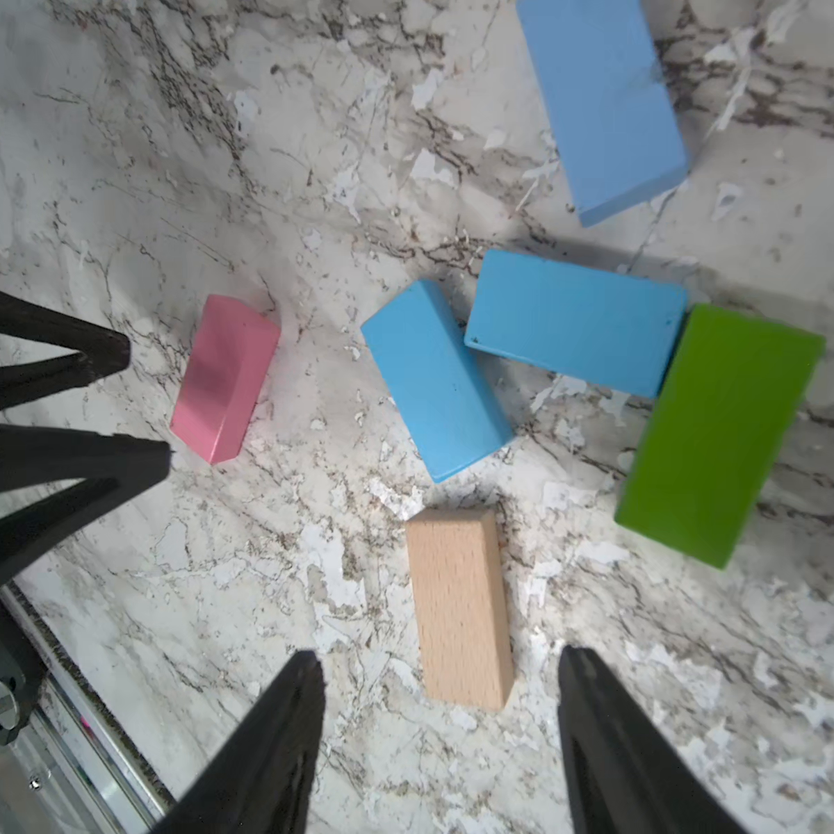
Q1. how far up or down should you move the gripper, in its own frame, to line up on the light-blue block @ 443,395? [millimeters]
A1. up by 24 mm

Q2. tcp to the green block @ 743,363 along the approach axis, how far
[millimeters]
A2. 49 mm

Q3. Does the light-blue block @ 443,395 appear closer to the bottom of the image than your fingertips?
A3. nope

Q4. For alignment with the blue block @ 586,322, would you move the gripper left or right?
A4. right

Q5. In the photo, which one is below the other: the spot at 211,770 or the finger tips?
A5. the spot at 211,770

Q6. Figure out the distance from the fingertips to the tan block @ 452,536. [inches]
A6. 2.5 in

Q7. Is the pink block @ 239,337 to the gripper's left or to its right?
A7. left

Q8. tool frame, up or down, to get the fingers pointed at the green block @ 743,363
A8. up

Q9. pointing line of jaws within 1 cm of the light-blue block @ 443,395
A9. nope

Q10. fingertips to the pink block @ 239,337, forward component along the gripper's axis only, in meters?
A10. 0.112 m

